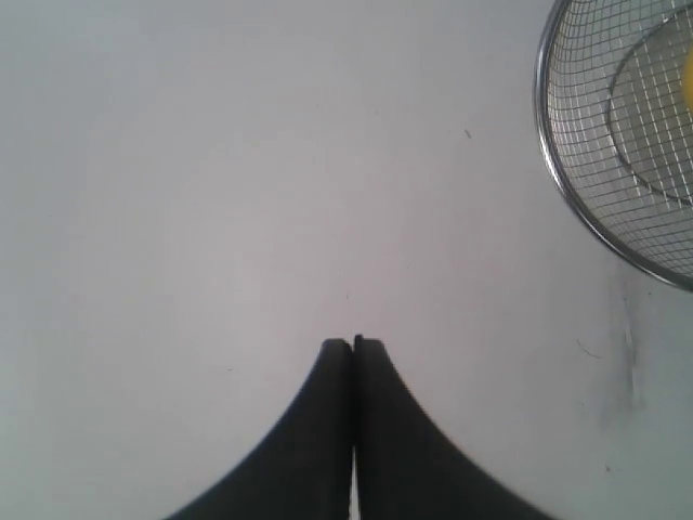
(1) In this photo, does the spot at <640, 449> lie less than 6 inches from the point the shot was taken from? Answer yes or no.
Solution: No.
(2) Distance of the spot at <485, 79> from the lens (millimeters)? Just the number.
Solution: 321
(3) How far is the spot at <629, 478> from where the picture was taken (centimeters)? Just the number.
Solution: 30.6
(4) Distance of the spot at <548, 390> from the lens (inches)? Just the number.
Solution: 12.4
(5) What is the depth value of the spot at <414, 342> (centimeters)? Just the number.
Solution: 32.4
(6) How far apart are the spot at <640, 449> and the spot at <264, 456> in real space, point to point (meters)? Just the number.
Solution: 0.307
